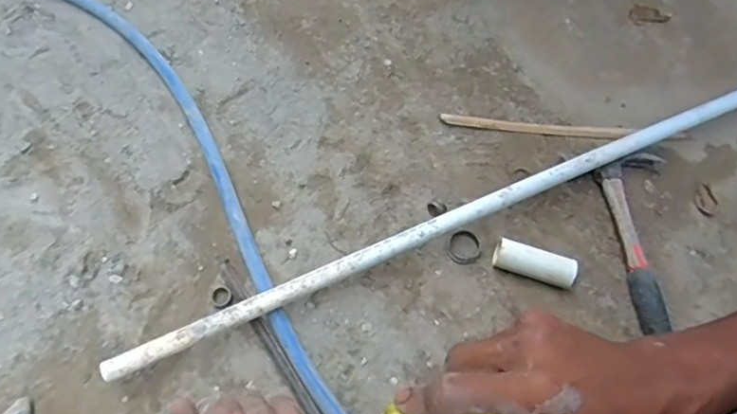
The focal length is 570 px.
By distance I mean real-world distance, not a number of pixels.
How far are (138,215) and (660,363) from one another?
0.529 m

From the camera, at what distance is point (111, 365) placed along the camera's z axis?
0.537 meters

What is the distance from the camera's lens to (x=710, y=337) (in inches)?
12.73

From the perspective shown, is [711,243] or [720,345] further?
[711,243]

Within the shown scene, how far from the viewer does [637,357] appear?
0.311 meters

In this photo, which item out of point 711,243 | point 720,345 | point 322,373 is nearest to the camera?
point 720,345

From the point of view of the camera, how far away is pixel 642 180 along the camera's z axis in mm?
676

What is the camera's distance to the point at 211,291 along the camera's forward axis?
60.2 centimetres

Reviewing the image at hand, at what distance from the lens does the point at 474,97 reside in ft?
2.330

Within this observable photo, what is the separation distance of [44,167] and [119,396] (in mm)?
279

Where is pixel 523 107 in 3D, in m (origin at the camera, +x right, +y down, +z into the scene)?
(0.193, -0.125, 0.709)

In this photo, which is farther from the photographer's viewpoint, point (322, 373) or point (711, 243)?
point (711, 243)

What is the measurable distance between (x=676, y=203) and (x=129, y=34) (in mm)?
698

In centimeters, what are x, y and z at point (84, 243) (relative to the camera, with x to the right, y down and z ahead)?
(-30.9, 3.9, 61.4)

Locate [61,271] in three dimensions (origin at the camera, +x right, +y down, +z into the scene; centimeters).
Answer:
(-32.6, 6.8, 59.8)

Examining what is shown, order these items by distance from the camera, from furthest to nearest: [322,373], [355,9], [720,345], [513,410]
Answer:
1. [355,9]
2. [322,373]
3. [720,345]
4. [513,410]

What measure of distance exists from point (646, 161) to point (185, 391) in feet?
1.855

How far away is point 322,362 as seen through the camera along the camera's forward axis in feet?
1.901

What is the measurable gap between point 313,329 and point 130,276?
20.4cm

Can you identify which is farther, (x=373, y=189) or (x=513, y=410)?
(x=373, y=189)

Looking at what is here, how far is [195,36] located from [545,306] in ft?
1.781

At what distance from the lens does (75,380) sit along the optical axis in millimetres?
564

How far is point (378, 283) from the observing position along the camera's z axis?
2.030ft
